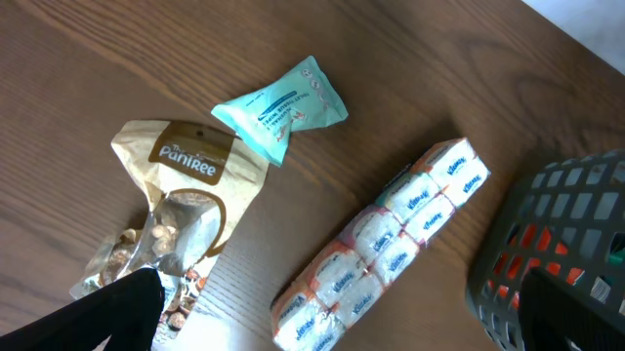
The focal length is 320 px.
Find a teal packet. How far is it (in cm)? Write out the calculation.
Location: (296, 105)
Opposite edges: (242, 139), (329, 82)
Apparent span = √((329 − 242)² + (139 − 82)²) = 104 px
Actual span ≈ 11.5 cm
Distance = focal length × actual span / apparent span = 320 × 11.5 / 104 = 35.4 cm
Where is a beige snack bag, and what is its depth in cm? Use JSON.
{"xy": [196, 171], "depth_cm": 31.0}
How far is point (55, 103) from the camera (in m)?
0.331
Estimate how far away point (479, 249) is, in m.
0.399
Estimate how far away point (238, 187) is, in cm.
33.3
